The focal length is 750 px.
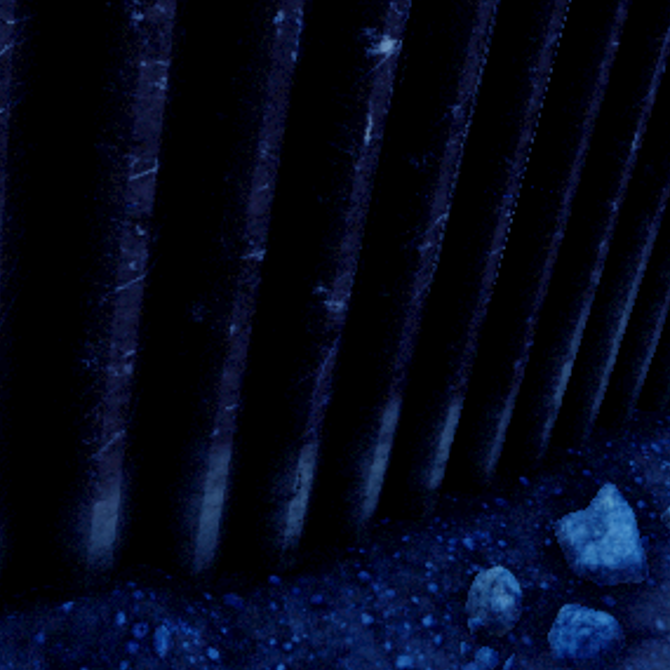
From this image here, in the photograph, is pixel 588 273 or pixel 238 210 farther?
pixel 588 273

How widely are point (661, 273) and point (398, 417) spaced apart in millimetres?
2399

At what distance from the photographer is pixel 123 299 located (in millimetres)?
3330

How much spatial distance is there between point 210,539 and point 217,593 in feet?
1.08

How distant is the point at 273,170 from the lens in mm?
3319

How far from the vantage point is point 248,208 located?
11.0 feet

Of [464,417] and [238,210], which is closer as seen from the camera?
[238,210]

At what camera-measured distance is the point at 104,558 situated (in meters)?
4.02

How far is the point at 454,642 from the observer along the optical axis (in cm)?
456

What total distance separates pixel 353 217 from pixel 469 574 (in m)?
2.49

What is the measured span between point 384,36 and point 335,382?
1880mm

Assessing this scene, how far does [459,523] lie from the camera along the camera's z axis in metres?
5.22

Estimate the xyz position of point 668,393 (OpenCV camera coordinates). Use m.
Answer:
(2.88, 0.52, 6.24)

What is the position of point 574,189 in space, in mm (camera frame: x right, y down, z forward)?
(1457, -881, 4332)

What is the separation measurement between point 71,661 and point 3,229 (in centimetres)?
197

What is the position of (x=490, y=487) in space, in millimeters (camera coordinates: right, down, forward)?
(1126, 1046, 5462)

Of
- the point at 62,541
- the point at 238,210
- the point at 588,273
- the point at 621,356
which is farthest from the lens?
the point at 621,356

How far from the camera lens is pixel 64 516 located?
153 inches

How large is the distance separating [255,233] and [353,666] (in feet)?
7.90

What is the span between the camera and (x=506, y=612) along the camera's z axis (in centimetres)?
453

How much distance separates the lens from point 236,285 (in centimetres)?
355

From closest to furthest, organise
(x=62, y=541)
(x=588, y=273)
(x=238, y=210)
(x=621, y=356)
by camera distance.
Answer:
(x=238, y=210) → (x=62, y=541) → (x=588, y=273) → (x=621, y=356)
